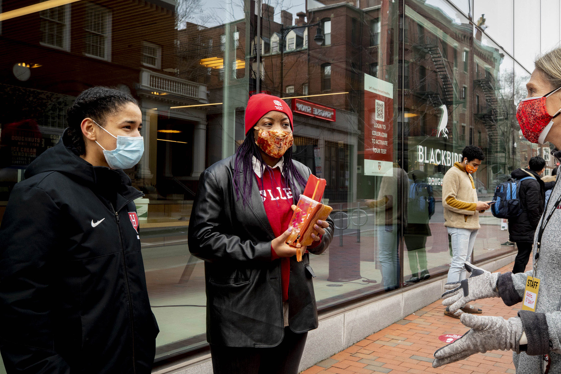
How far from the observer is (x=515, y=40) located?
437 inches

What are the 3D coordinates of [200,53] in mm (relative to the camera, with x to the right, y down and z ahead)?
(-767, -1287, 4747)

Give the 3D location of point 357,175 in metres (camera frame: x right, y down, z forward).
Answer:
(0.95, -0.14, 5.94)

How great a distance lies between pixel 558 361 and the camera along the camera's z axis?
58.9 inches

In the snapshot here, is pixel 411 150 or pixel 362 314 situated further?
pixel 411 150

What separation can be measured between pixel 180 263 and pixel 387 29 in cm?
403

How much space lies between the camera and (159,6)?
20.3ft

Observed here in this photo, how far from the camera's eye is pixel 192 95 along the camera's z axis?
16.0ft

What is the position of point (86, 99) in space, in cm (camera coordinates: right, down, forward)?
(-80, -36, 208)

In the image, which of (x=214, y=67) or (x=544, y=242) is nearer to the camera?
(x=544, y=242)

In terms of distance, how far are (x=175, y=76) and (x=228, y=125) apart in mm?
1582

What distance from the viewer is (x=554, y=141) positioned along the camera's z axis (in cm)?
168

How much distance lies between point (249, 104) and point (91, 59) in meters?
6.64

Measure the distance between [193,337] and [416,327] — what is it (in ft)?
9.80

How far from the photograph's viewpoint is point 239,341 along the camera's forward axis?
2.27 metres

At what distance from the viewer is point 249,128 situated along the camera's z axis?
258 cm

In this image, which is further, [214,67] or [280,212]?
[214,67]

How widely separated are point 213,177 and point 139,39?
694cm

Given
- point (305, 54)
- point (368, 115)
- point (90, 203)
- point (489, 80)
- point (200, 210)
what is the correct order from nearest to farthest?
point (90, 203) < point (200, 210) < point (305, 54) < point (368, 115) < point (489, 80)

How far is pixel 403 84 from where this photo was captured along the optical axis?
21.7ft

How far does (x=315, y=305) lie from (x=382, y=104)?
425 centimetres

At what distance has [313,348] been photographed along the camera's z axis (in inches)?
177

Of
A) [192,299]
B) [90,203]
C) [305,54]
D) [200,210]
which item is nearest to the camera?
[90,203]
